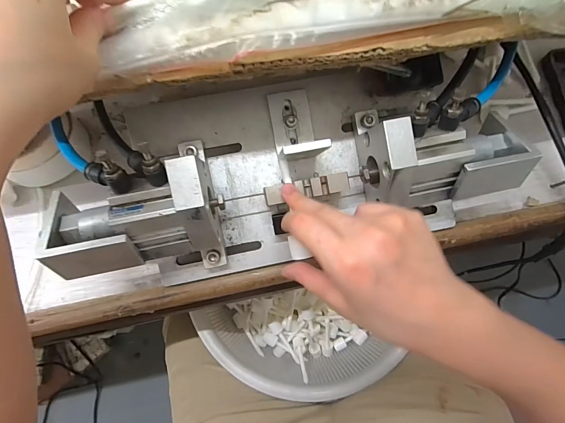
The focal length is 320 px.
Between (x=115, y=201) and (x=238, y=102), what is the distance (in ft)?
0.432

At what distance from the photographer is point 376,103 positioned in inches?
11.80

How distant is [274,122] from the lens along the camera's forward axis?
0.286 m

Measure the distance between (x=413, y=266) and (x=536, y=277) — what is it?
46.89 inches

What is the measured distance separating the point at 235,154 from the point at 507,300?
1074 mm

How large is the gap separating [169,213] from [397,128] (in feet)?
0.561

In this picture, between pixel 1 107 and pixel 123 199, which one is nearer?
pixel 1 107

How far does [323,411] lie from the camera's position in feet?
1.349

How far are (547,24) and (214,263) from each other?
29.0 centimetres

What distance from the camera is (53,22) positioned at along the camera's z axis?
0.134 meters

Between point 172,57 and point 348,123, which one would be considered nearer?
point 172,57

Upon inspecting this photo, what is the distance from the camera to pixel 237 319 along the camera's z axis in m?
0.546

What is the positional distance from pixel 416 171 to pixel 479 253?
72.4 cm

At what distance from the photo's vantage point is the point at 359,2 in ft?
0.658

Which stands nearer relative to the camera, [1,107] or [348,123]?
[1,107]

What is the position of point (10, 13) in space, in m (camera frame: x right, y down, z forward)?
(-0.102, -0.074, 0.121)

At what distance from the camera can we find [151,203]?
0.229 meters

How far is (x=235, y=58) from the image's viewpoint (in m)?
0.196

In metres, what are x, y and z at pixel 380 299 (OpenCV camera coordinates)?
(0.055, 0.050, 0.183)

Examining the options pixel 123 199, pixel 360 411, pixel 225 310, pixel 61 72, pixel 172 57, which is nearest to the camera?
pixel 61 72

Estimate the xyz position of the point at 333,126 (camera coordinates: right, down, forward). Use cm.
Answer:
(4.7, -7.8, 29.8)

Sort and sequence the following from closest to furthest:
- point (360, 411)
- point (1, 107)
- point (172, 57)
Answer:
point (1, 107) → point (172, 57) → point (360, 411)

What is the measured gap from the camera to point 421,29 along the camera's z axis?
0.214m
